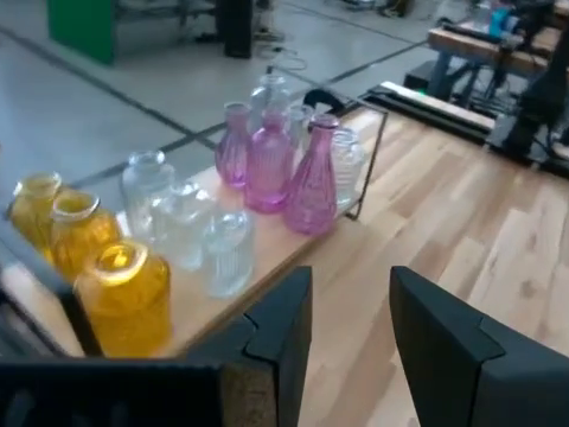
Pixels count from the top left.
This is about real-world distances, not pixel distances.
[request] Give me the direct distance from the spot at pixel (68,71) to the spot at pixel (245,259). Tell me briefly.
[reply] Estimated: 324 cm.
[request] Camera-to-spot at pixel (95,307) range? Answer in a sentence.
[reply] It's about 30 cm away.
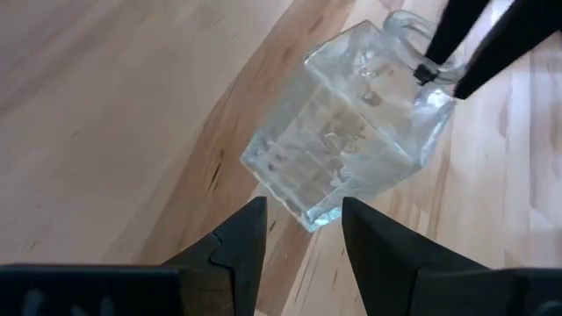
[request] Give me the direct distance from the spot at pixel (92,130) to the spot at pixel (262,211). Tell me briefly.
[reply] Estimated: 9 cm.
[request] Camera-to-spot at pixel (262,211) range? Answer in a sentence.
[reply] It's about 9 cm away.
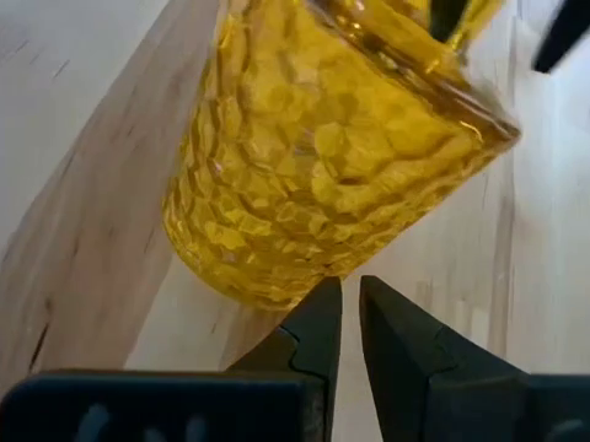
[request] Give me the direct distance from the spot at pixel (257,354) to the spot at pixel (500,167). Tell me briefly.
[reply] Estimated: 19 cm.
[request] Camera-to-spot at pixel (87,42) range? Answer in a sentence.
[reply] It's about 15 cm away.
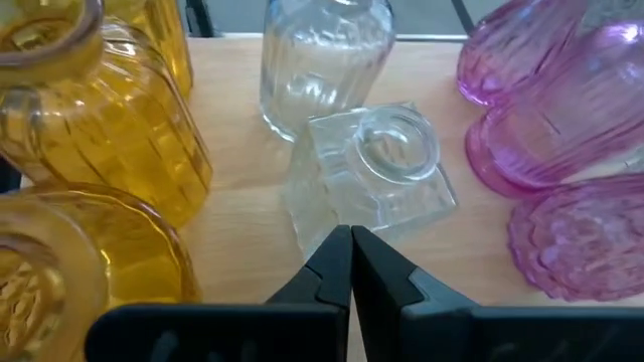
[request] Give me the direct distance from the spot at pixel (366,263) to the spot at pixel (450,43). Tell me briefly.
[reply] Estimated: 25 cm.
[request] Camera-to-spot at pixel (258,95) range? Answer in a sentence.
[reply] It's about 21 cm away.
